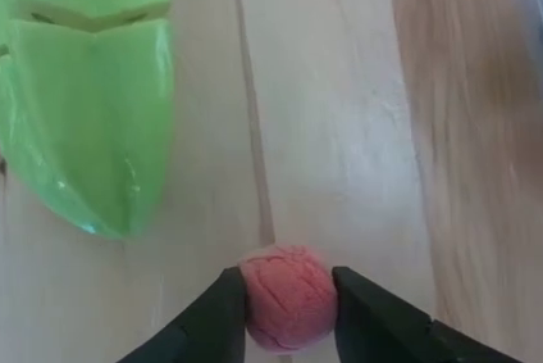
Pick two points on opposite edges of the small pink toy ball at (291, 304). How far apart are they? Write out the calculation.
Real size ≈ 2.5 cm
Endpoints: (283, 245), (298, 349)
Size in pixels = √((298 - 283)² + (349 - 245)²) = 105 px
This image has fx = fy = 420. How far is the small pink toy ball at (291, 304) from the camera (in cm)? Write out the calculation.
Distance from the camera = focal length × real size / size in pixels = 420 × 2.5 / 105 = 10.0 cm
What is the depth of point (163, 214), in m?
0.12
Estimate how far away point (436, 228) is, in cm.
11.9
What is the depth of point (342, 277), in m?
0.10
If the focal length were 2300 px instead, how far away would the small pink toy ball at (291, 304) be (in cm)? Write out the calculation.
Distance from the camera = focal length × real size / size in pixels = 2300 × 2.5 / 105 = 54.8 cm
